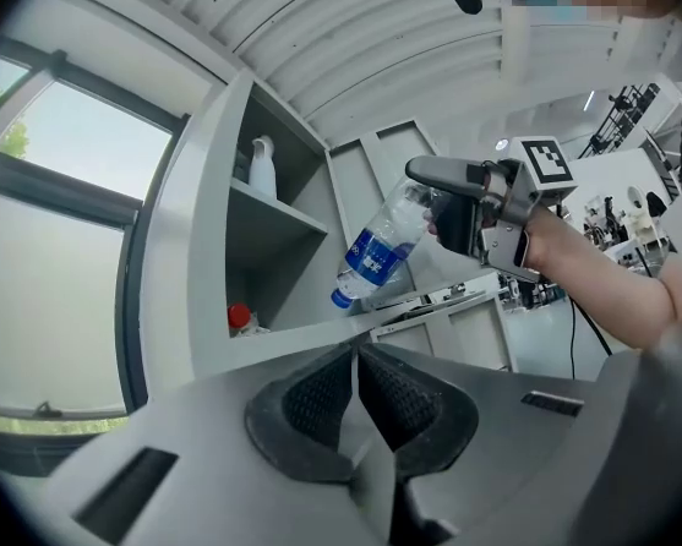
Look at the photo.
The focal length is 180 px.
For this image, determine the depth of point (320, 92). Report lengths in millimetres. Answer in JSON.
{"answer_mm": 1000}
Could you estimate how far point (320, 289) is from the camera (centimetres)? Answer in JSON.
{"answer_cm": 41.5}
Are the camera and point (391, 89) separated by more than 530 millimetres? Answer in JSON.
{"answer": true}
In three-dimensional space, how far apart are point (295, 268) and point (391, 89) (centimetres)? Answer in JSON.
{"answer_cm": 160.0}
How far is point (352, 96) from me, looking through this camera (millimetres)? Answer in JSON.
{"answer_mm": 1056}
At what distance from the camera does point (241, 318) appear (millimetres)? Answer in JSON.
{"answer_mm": 231}
